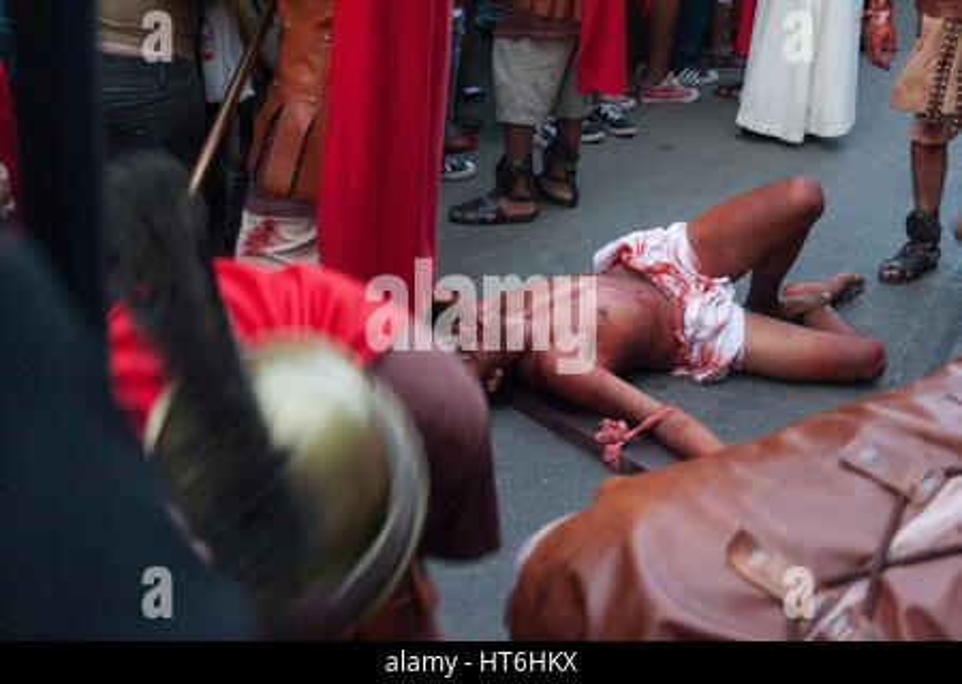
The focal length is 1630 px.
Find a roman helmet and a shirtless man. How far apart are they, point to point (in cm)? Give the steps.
Roman helmet: at (300, 484), depth: about 156.7 cm
Shirtless man: at (693, 317), depth: about 408.8 cm
Difference across the image: about 73.6 cm
Depth difference = 408.8 - 156.7 = 252.1 cm
Distance = sqrt(difference across the image^2 + depth difference^2) = sqrt(73.6^2 + 252.1^2) = 262.6 cm
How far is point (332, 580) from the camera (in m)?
1.632
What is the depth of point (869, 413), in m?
2.727
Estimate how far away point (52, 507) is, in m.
1.280
